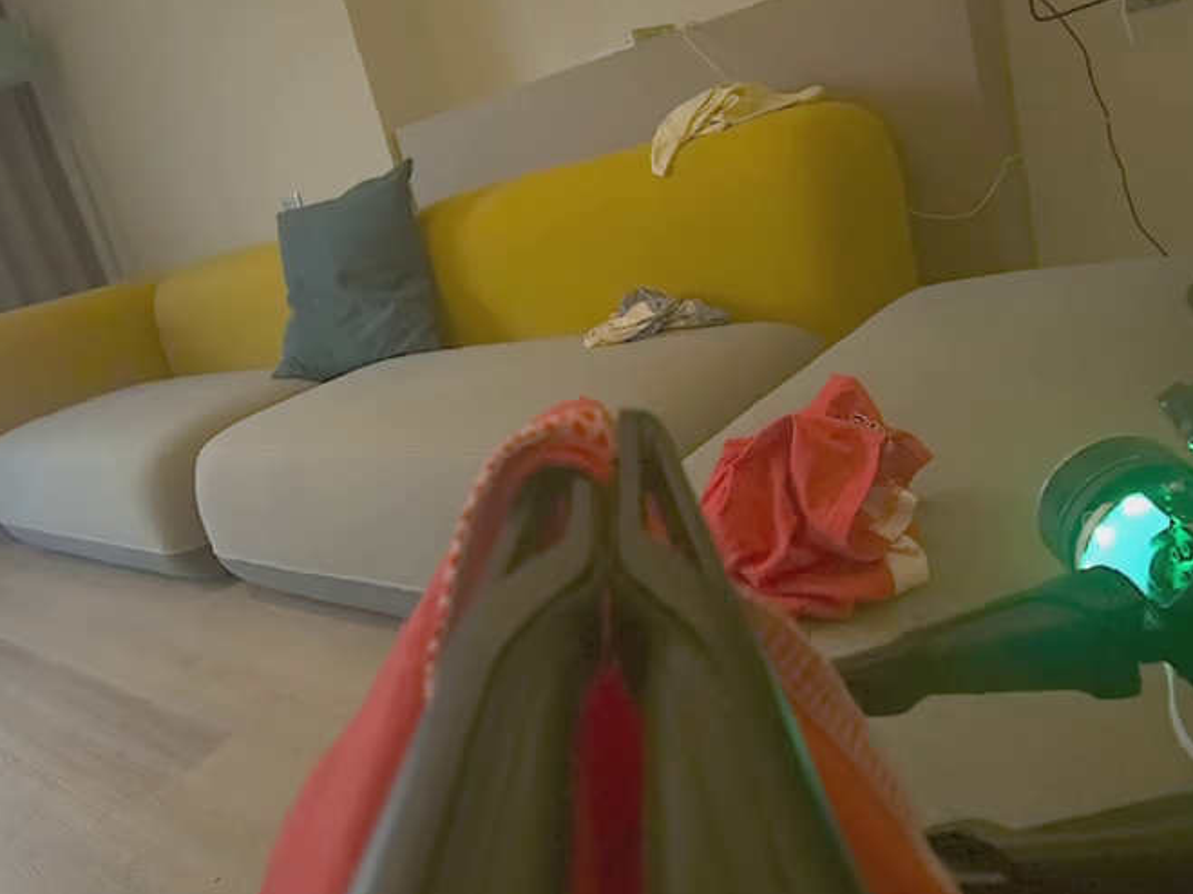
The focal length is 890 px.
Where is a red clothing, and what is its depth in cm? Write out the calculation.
Location: (793, 516)
Edges: (773, 422), (882, 600)
Apparent size = √((882 - 773)² + (600 - 422)²) = 209 px
True size ≈ 12.6 cm
Depth = focal length × true size / apparent size = 890 × 12.6 / 209 = 53.7 cm
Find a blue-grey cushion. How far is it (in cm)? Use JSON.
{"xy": [359, 281], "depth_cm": 191.4}
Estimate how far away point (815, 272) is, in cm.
143.4
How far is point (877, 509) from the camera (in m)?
0.562
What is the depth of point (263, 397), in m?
1.891
